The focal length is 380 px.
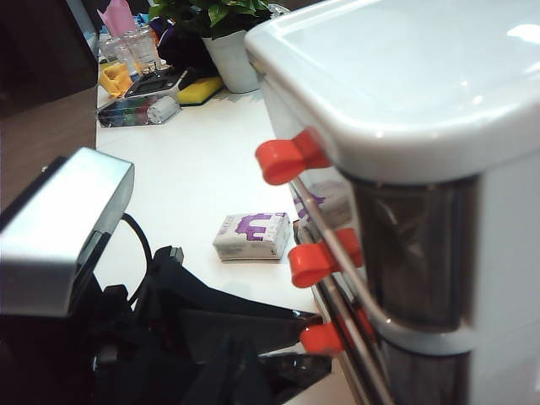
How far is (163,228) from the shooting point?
52.0cm

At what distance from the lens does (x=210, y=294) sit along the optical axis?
200 mm

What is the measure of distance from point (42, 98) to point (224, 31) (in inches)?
143.89

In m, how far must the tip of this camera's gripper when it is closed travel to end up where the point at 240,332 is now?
0.10

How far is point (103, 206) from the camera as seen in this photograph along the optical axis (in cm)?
14.1

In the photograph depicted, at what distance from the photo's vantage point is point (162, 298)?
0.630 ft

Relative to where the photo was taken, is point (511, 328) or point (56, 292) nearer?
point (511, 328)

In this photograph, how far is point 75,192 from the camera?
140 mm

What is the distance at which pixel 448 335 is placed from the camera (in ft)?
0.27

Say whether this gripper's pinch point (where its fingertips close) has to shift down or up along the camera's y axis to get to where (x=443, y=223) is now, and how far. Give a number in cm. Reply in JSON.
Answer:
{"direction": "up", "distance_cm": 3.3}

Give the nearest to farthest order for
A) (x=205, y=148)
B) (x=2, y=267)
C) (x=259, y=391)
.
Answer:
(x=259, y=391), (x=2, y=267), (x=205, y=148)

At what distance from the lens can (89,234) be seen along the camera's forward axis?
0.429 feet

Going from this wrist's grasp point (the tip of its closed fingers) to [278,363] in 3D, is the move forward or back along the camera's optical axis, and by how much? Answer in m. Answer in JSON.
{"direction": "forward", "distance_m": 0.069}

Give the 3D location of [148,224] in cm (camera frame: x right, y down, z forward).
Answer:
(-17.8, 3.2, 53.8)

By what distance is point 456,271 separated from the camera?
0.241ft

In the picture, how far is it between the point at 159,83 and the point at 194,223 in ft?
2.07

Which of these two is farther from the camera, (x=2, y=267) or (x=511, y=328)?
(x=2, y=267)

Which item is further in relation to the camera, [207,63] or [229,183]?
[207,63]

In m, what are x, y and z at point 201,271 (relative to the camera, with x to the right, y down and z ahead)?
(-0.082, 0.078, 0.427)

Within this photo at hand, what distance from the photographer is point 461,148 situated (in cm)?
5.9

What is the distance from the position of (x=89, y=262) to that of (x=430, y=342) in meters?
0.11

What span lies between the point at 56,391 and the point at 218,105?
2.627ft

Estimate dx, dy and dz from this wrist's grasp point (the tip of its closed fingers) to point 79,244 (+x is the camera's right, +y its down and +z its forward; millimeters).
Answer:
(-55, -23, 30)

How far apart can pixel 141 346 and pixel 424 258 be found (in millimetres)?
152

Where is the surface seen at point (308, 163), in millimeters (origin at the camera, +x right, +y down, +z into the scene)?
(9, -11, 106)

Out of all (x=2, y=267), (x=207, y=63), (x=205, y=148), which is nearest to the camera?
(x=2, y=267)

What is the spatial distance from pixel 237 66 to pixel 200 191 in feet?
1.35
